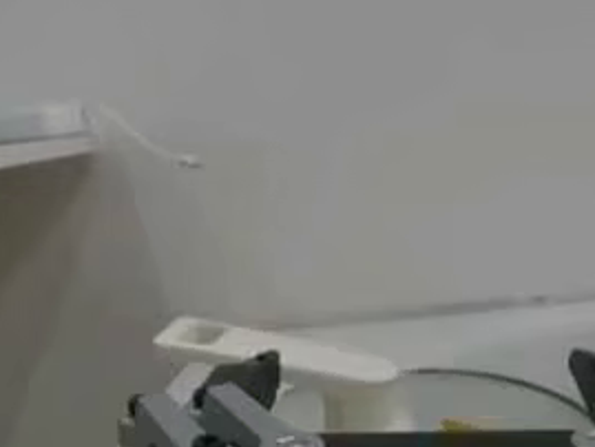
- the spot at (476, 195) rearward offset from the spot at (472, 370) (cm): 13.7
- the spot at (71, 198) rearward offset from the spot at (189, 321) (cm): 29.8
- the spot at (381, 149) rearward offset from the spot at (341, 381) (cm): 28.3
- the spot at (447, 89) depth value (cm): 67.4
